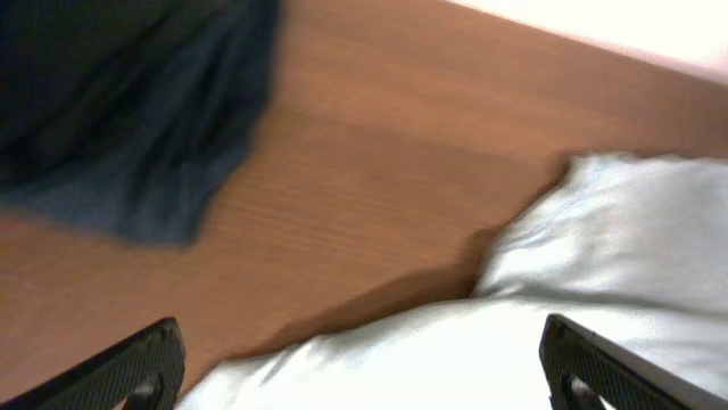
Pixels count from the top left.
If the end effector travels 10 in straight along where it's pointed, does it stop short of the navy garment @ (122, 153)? No
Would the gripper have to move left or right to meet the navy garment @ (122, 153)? Left
